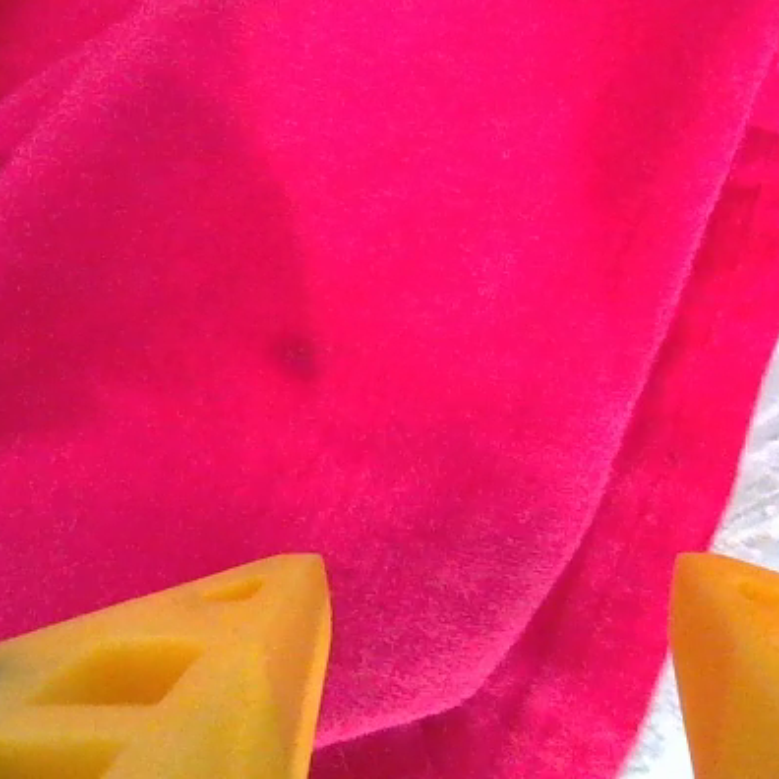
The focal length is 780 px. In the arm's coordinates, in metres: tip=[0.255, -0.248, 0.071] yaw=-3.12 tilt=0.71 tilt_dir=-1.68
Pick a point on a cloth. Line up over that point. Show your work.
Cloth: pixel (341, 199)
Spot straight below the gripper: (481, 580)
Gap right in the image: about -0.022 m
Gap up in the image: about 0.057 m
Image right, in the arm's axes = (cos(yaw), sin(yaw)) = (cos(-3.12), sin(-3.12)) = (-1.000, -0.022)
Image up, in the arm's axes = (-sin(yaw), cos(yaw)) = (0.022, -1.000)
Move = gap right * image right + gap up * image up = -0.022 * (-1.000, -0.022) + 0.057 * (0.022, -1.000) = (0.023, -0.057) m
Target = tip + move = (0.255, -0.248) + (0.023, -0.057) = (0.278, -0.305) m
Distance to move = sqrt(0.023^2 + (-0.057)^2) = 0.061 m
Lined up already (within 0.02 m)? 0.061 >= 0.02, so no
